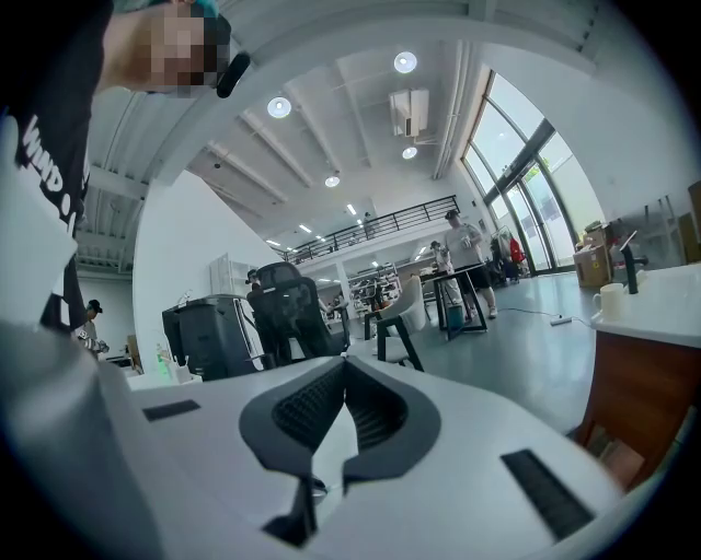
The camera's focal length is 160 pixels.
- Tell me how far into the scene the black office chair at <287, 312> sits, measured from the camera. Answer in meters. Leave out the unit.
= 1.008
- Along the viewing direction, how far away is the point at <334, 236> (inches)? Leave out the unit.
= 249.0
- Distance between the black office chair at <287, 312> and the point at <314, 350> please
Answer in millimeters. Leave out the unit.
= 316
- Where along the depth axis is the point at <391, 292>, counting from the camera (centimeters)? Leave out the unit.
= 570.7
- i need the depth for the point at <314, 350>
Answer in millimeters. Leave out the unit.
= 1045
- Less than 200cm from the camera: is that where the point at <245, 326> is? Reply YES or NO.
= YES
